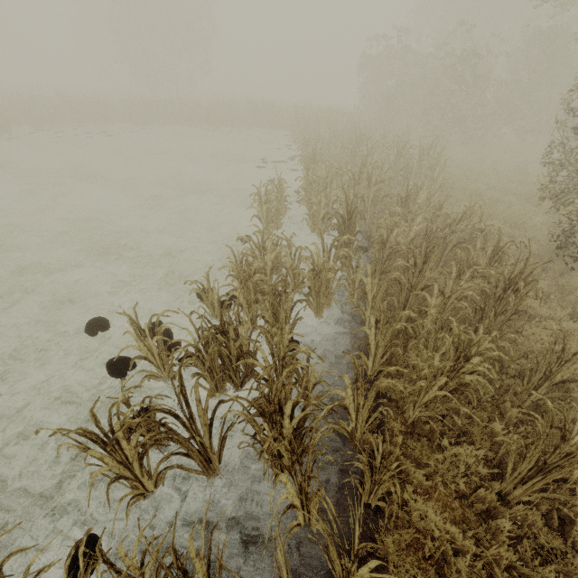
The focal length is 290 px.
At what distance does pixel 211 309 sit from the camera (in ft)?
18.6

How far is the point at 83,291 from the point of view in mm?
7090

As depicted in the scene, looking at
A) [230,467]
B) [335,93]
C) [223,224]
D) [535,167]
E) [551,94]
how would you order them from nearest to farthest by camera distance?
[230,467] < [223,224] < [535,167] < [551,94] < [335,93]

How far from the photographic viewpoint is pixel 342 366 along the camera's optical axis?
16.3ft

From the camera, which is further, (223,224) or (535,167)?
(535,167)

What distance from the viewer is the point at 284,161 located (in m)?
15.5

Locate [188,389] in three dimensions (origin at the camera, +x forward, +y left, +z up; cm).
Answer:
(480, 167, -167)

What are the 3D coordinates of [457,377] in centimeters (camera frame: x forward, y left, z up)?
(346, -201, -105)

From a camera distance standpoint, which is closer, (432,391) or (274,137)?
(432,391)

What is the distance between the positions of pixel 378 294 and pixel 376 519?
3211 mm

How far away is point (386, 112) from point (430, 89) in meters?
3.70

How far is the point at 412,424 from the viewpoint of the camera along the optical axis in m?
4.09

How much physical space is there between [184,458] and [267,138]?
21735 mm

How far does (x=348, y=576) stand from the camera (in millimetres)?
2432

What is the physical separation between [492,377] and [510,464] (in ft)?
3.35

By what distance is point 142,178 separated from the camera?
45.3ft

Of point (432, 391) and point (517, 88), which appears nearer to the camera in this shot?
point (432, 391)

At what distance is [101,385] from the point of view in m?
5.00

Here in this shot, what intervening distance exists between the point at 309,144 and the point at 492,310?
11005 mm

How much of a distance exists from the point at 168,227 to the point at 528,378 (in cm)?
1022

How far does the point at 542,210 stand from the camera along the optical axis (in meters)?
9.51

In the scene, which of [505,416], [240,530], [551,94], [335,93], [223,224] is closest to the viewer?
[240,530]
